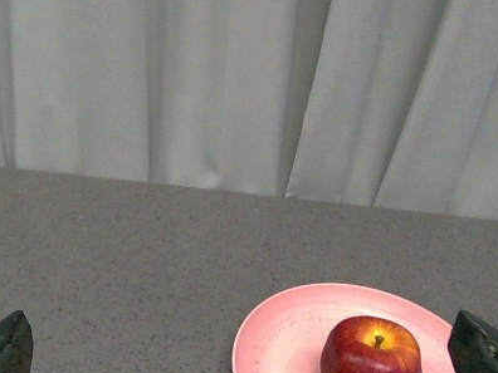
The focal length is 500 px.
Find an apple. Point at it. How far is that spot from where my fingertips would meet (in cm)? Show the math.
Where the fingertips would meet: pixel (240, 326), depth ≈ 10.2 cm
Apple: pixel (370, 354), depth ≈ 37.3 cm
Ahead = object depth - fingertip depth = 37.3 - 10.2 = 27.1 cm
Right of the fingertips ≈ 12.5 cm
Down from the fingertips ≈ 7.0 cm
Total distance = √(ahead² + right² + down²) = √(27.1² + 12.5² + 7.0²) = 30.7 cm
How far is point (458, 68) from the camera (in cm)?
59.0
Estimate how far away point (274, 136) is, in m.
0.672
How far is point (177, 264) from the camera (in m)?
0.579
